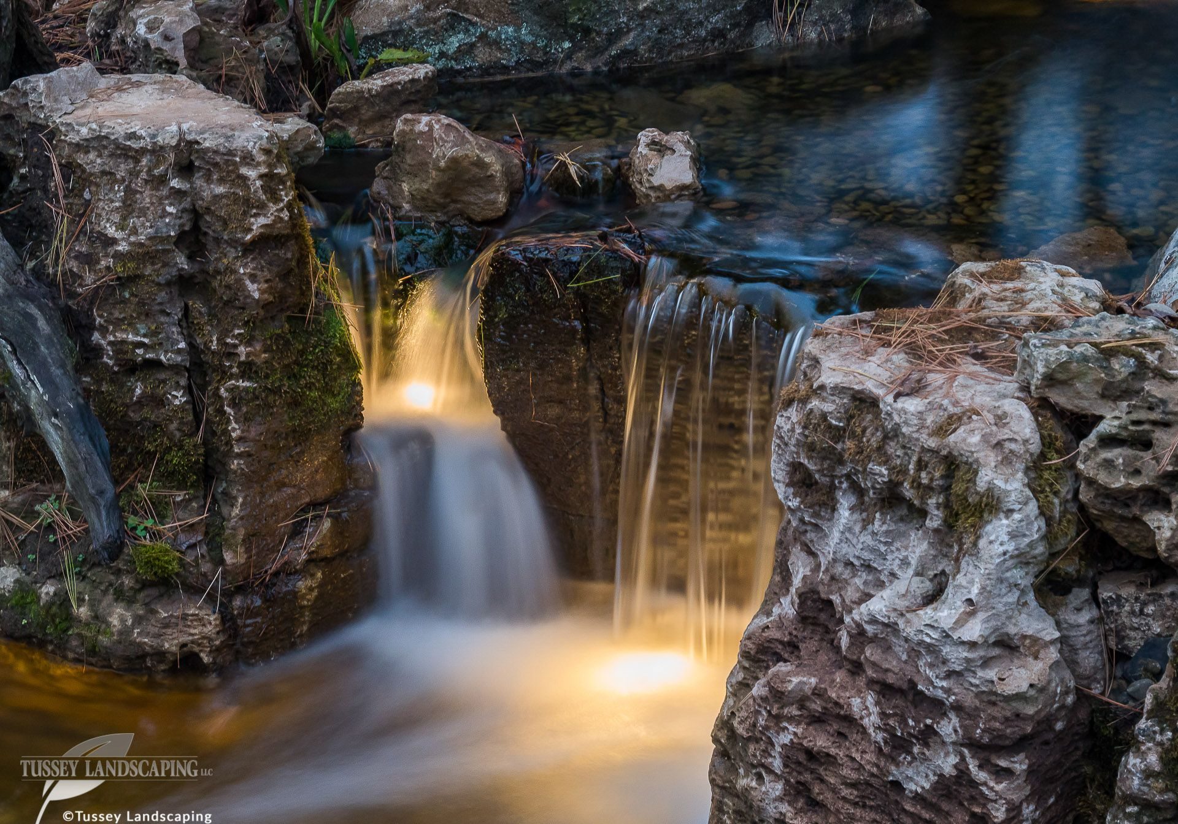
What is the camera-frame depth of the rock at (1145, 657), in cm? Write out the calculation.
Edge pixels: (1169, 637), (1135, 681)
Actual size parallel to the image plane: about 11.8 cm
Apparent size = sqrt((1169 - 1135)^2 + (681 - 637)^2) = 56 px
Focal length: about 1040 px
Depth = focal length * actual size / apparent size = 1040 * 11.8 / 56 = 219.1 cm
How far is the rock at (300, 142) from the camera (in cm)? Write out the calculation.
Edge pixels: (270, 114), (297, 171)
Actual size parallel to the image plane: about 30.6 cm
Apparent size = sqrt((297 - 270)^2 + (171 - 114)^2) = 63 px
Depth = focal length * actual size / apparent size = 1040 * 30.6 / 63 = 505.1 cm
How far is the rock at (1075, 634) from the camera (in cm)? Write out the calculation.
Edge pixels: (1064, 595), (1105, 690)
Actual size parallel to the image plane: about 22.3 cm
Apparent size = sqrt((1105 - 1064)^2 + (690 - 595)^2) = 103 px
Depth = focal length * actual size / apparent size = 1040 * 22.3 / 103 = 225.2 cm
